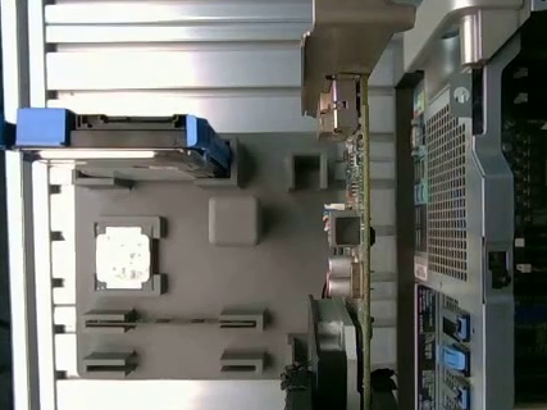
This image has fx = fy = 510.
Q: Please work out how wide the grey block at [232, 213] is. (in millimeters) Answer in JSON.
A: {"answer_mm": 28}
Q: What's the camera's distance to the grey block at [232, 213]? (in millimeters) Answer in JSON.
A: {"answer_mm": 285}
